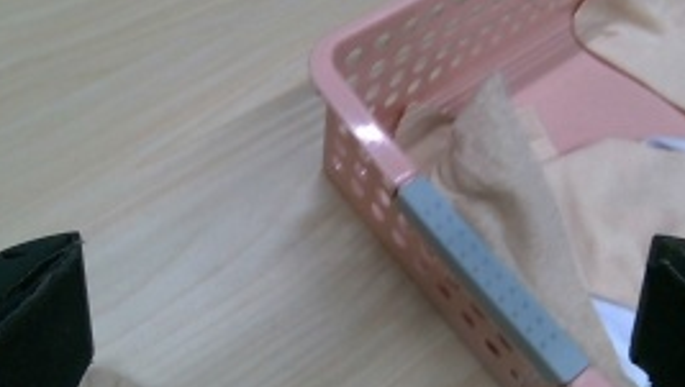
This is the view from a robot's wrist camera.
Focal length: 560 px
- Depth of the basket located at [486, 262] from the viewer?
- 179 millimetres
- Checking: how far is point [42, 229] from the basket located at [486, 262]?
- 201 millimetres
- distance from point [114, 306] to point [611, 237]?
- 227 millimetres
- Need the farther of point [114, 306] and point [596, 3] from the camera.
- Point [596, 3]
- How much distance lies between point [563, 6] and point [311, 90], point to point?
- 156 millimetres
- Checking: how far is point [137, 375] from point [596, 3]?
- 325 millimetres
